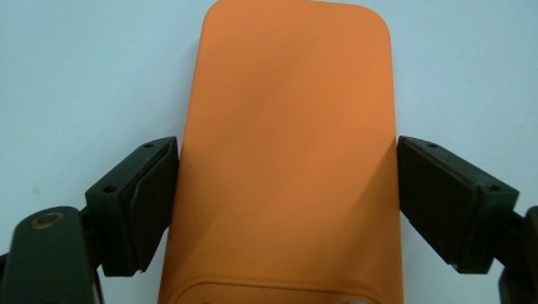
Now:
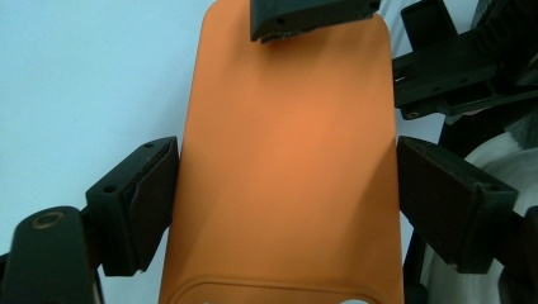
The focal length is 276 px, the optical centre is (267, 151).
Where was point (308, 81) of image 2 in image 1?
moved
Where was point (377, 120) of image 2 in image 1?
moved
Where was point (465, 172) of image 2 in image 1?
on the gripper
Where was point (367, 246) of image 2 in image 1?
moved
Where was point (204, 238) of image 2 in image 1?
moved
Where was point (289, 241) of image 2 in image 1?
moved
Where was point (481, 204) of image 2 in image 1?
on the gripper
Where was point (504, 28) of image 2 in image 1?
moved
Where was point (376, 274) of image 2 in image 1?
moved
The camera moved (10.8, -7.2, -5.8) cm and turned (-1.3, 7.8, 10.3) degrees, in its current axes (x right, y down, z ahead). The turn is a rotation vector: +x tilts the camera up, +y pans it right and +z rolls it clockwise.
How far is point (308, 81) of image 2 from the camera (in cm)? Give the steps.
Same point in image 1: it moved, so can't triangulate
Estimated depth ≈ 9.1 cm
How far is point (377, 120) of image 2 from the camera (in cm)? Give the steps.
Same point in image 1: it moved, so can't triangulate
Estimated depth ≈ 8.9 cm
